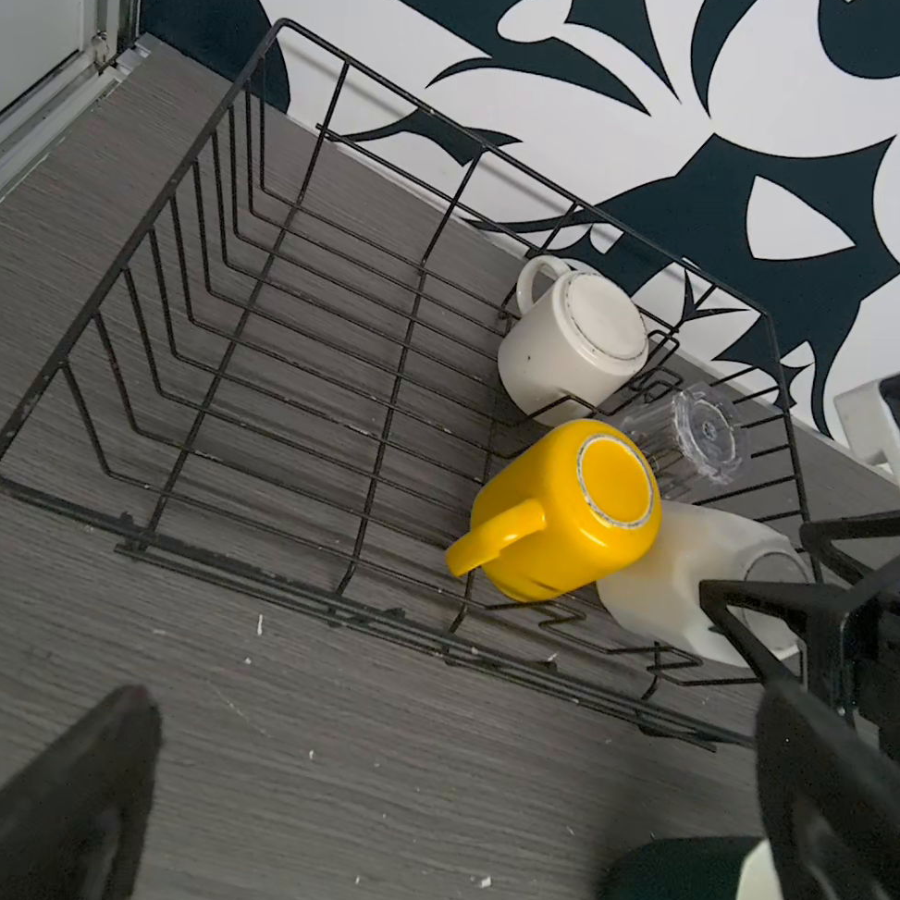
In this image, which is closer: the yellow mug at 566,519 or the dish rack at 276,423? Tell me briefly.

The yellow mug.

How far is the white mug at 578,341 from the dish rack at 276,423? Tell me briefly.

Roughly 0.203 m.

i need the depth for the white mug at 578,341
Tell me briefly.

0.413 m, roughly.

If you measured the yellow mug at 566,519 with a tape, what would you get along its longest side? Tell me briefly.

around 0.114 m

